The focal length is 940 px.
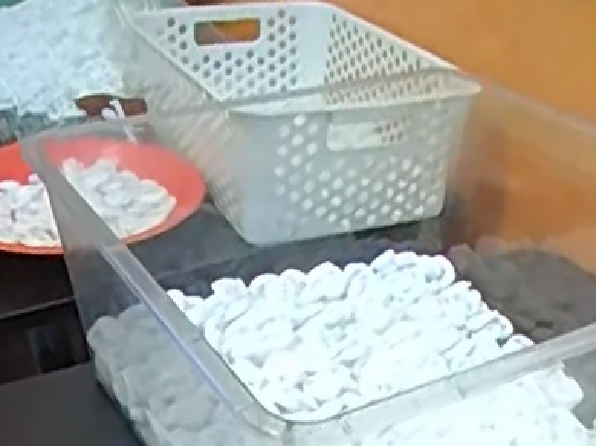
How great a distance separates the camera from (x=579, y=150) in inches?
32.03

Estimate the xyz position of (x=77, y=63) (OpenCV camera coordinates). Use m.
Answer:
(-0.245, -0.177, 1.059)

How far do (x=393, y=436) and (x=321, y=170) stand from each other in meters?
0.258

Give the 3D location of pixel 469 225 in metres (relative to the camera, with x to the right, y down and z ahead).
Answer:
(0.150, 0.002, 0.820)

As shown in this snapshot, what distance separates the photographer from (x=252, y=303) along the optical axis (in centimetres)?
57.2

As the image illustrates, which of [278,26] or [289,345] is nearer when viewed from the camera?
[289,345]

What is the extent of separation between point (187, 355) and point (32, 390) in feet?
0.323

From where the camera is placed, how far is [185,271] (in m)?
0.671

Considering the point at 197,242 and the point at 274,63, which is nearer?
the point at 197,242

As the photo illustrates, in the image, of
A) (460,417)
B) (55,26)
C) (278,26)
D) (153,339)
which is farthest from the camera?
(55,26)

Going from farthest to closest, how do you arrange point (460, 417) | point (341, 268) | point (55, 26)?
point (55, 26) > point (341, 268) > point (460, 417)

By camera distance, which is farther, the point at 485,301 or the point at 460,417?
the point at 485,301

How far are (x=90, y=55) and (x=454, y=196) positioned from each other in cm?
48.6

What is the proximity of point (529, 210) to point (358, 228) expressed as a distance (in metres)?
0.183

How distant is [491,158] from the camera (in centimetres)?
79.9

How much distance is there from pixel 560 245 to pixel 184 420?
0.345 m

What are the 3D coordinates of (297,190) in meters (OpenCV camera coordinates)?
(0.000, -0.024, 0.687)

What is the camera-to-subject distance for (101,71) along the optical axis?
42.06 inches

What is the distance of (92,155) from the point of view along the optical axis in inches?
31.23

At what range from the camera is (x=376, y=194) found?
725 millimetres

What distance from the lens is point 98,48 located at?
1076 millimetres

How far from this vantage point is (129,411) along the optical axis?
491mm

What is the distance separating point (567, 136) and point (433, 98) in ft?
0.579
